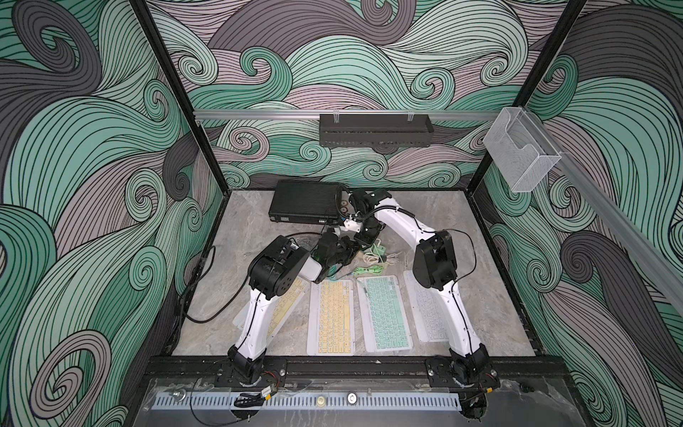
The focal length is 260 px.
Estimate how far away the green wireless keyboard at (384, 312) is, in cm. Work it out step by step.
Real size ≈ 14.8 cm
Edges: (363, 316), (406, 309)
Size in pixels = sqrt((406 - 363)^2 + (316 - 309)^2) = 44 px
Depth = focal length * real size / size in pixels = 260 * 14.8 / 44 = 87.5 cm
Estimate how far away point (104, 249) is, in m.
0.630
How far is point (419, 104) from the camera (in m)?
0.961
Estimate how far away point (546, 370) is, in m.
0.766
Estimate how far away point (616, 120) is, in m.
0.630
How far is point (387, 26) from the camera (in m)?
0.776
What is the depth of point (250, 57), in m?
0.845
